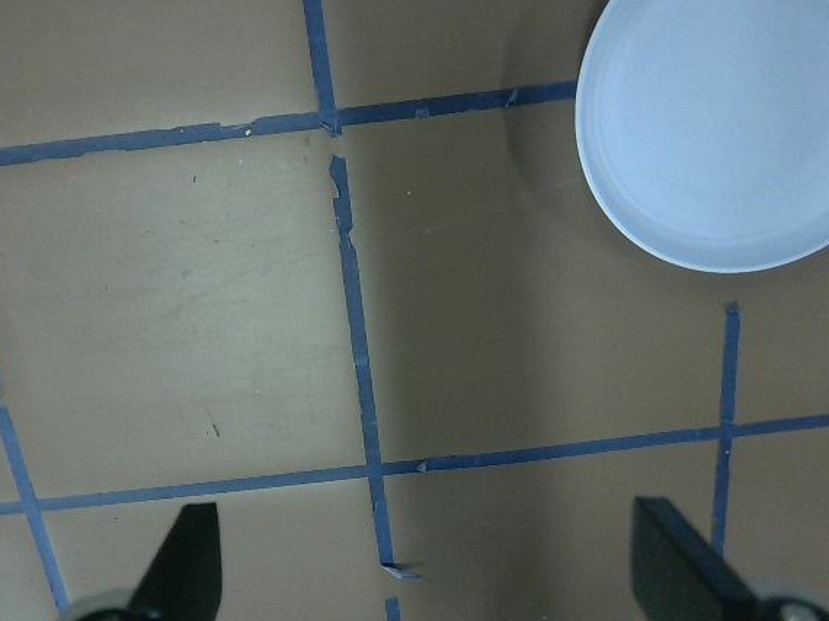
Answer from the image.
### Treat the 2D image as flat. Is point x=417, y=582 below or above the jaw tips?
Below

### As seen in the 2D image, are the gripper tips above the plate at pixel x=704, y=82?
No

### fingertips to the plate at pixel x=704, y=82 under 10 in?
No

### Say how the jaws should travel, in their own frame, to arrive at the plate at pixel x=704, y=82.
Right by 7.1 in, then up by 5.6 in, then forward by 9.5 in

